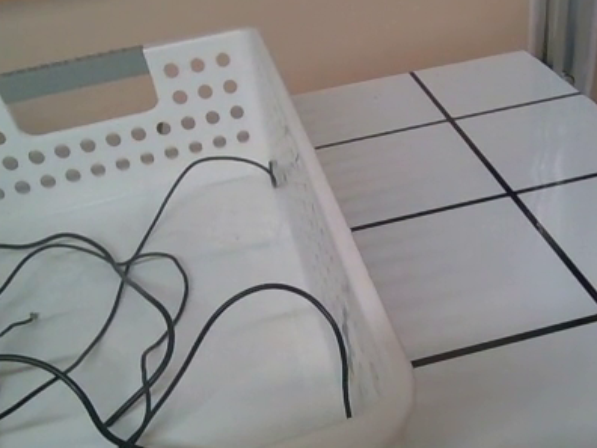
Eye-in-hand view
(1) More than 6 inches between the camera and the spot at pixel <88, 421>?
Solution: Yes
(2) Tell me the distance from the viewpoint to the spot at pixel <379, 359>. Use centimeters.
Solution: 12.7
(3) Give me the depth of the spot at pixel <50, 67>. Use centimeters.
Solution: 34.4
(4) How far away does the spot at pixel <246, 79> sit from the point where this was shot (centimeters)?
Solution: 35.9
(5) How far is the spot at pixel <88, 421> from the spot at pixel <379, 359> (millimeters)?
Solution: 153
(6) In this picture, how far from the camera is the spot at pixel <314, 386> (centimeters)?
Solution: 22.7
